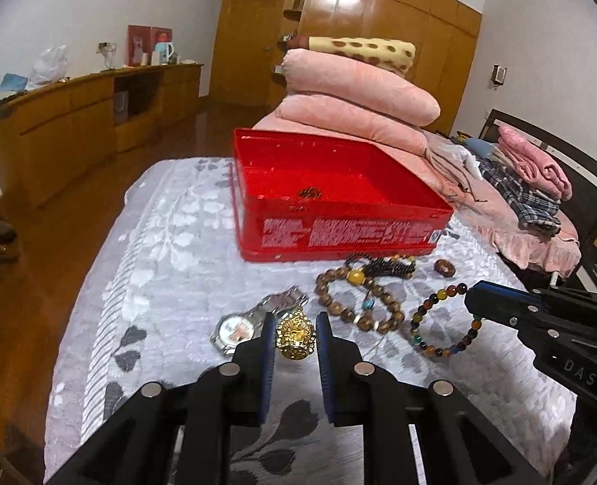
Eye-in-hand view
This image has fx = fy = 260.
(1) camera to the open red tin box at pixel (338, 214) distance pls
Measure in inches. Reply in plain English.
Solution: I'd estimate 9.0 inches.
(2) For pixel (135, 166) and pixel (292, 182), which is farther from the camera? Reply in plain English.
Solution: Pixel (135, 166) is deeper.
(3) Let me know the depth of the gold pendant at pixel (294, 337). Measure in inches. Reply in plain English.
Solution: That's 4.8 inches.
